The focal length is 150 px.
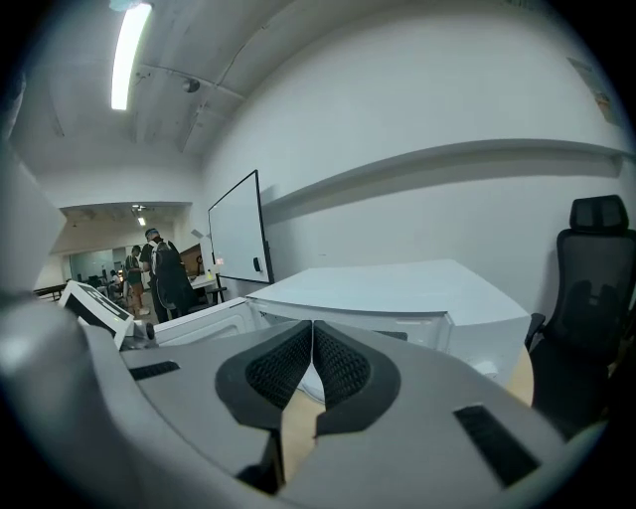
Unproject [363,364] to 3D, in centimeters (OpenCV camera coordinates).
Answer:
(2.1, 5.5, 6.0)

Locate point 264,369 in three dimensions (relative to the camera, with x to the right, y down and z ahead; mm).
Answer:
(-27, 60, 62)

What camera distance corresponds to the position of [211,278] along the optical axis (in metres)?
2.097

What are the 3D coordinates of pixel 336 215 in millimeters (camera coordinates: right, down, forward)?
(121, -250, 1034)

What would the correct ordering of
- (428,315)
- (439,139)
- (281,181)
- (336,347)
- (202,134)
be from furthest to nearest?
(202,134), (281,181), (439,139), (428,315), (336,347)

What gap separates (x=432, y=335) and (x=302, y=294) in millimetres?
216

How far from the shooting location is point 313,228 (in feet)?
3.803

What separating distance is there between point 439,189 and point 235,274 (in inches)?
71.36

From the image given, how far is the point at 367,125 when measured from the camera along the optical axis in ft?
2.223

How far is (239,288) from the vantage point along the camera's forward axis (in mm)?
1791

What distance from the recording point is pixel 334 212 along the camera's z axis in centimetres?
103.9

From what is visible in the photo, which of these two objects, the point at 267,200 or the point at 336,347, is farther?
the point at 267,200

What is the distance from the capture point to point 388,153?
0.655m

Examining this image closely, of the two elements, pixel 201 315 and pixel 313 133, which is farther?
pixel 313 133

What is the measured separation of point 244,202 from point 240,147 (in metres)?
0.830

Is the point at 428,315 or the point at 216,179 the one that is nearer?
the point at 428,315

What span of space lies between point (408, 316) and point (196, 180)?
11.432 ft

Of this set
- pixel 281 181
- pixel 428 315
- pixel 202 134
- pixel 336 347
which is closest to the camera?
pixel 336 347

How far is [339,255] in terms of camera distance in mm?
1068

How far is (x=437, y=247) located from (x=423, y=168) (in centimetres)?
44.4

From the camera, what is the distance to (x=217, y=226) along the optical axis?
1.569 meters

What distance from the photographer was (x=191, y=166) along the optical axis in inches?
82.95

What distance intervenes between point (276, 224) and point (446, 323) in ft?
4.653
